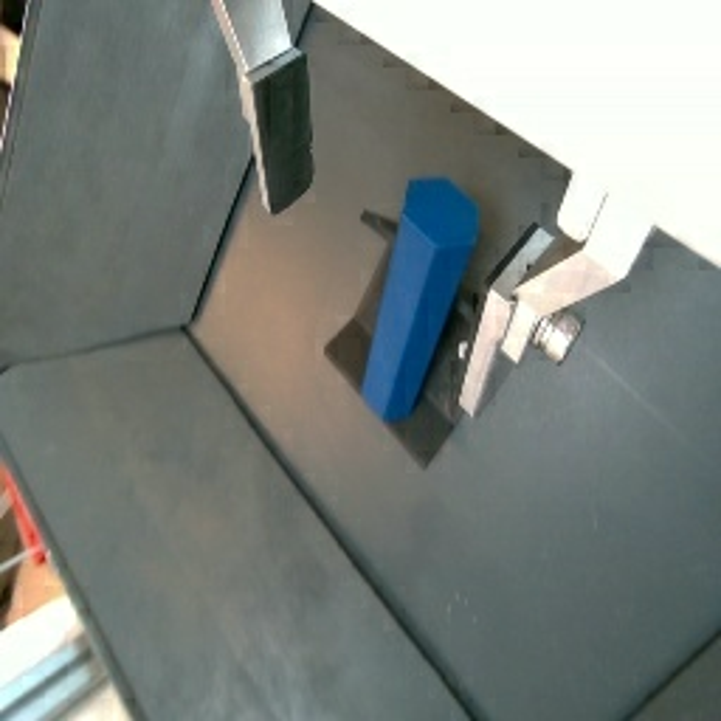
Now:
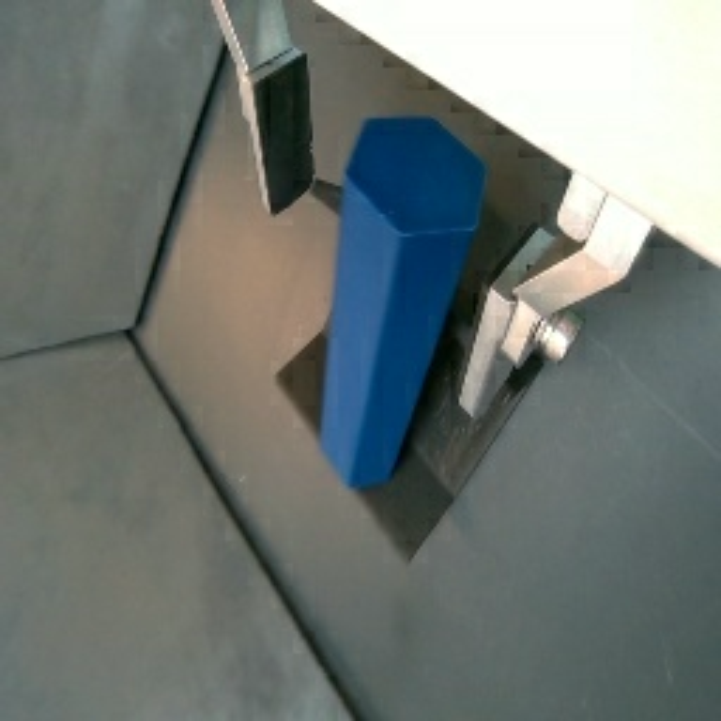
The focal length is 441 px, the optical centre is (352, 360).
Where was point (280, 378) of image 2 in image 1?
[327, 352]
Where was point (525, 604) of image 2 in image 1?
[504, 493]
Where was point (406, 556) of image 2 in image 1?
[424, 464]
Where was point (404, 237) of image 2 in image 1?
[436, 248]
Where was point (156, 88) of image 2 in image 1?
[219, 137]
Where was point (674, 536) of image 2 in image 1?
[595, 432]
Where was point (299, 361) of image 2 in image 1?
[340, 338]
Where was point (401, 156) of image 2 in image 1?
[431, 202]
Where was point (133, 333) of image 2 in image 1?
[188, 329]
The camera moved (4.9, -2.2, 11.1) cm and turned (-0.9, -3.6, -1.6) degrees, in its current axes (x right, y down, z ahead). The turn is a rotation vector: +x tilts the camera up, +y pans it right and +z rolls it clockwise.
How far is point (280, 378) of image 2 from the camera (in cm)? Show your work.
Same point in image 1: (327, 352)
Lens distortion: small
Without the rotation = (327, 352) rotated by (0.9, 3.6, 1.6) degrees = (355, 345)
Parallax in x = 355 − 280 = 75 px
Pixels from centre = 355 − 352 = 3 px
Depth = (focal length × move right − pixels from centre × move ahead) ÷ parallax = (441 × 4.9 − 3 × 11.1) ÷ 75 = (2160.9 − 33.3) ÷ 75 = 2127.6 ÷ 75 = 28.4 cm
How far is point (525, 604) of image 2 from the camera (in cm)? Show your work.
Same point in image 1: (504, 493)
Lens distortion: small, but non-square pixels can throw off triangulation
Depth ≈ 25.0 cm
